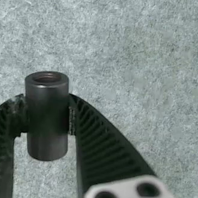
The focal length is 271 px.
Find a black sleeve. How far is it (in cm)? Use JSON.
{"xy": [46, 115], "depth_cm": 12.4}
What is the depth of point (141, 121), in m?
0.231
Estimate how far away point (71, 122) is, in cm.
12.9
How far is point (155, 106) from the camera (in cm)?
23.0
